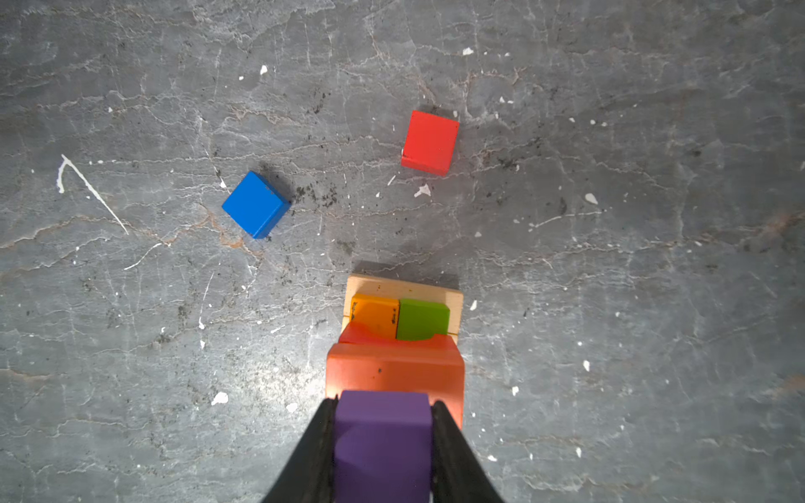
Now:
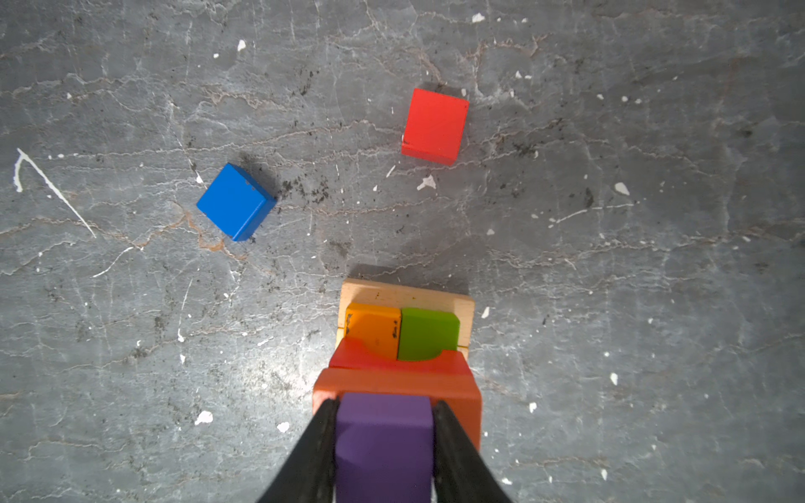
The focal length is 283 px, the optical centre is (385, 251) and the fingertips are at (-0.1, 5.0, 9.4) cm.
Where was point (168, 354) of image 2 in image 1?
[189, 340]
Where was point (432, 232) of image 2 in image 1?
[427, 234]
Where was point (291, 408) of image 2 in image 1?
[299, 390]
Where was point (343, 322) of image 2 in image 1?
[348, 310]
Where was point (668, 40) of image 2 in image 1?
[629, 73]
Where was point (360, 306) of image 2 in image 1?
[363, 296]
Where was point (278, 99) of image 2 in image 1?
[294, 116]
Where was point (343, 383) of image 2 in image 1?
[349, 357]
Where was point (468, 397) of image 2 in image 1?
[454, 365]
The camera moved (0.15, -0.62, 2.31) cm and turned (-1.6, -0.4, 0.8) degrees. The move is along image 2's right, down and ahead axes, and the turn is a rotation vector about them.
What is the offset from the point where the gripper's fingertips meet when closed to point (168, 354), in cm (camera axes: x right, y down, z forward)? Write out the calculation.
In image 1: (189, 340)
Lens distortion: small
With the camera's turn undone = (189, 340) rotated by (1.6, 0.4, -0.8) degrees = (195, 334)
Parallax in x = 195 − 168 = 27 px
Pixels from centre = 195 − 385 = -190 px
Depth = (focal length × move right − pixels from centre × move ahead) / parallax = (283 × 0.15 − (-190) × 2.31) / 27 = (42.45 − (-438.9)) / 27 = 481.35 / 27 = 17.8 cm
Right of the camera ≈ -13.6 cm
Down from the camera ≈ 6.1 cm
From the fingertips = (right, down, depth) − fingertips = (-13.6, 6.1, 17.8) − (-0.1, 5.0, 9.4) = (-13.5, 1.1, 8.4) cm
Would closing now pinch that exact spot? no
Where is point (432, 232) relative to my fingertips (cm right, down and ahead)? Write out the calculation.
In image 1: (427, 234)
Lens distortion: small
With the camera's turn undone = (427, 234) rotated by (1.6, 0.4, -0.8) degrees = (429, 225)
Parallax in y = 225 − 232 = -7 px, too small to triangulate
Depth by eye ≈ 16.8 cm
Right of the camera = (x − centre x) × depth / focal length = (432 − 385) × 16.8 / 283 = 2.8 cm
Down from the camera = (y − centre y) × depth / focal length = (232 − 251) × 16.8 / 283 = -1.1 cm
From the fingertips = (right, down, depth) − fingertips = (2.8, -1.1, 16.8) − (-0.1, 5.0, 9.4) = (2.9, -6.1, 7.4) cm
Would closing now pinch that exact spot? no
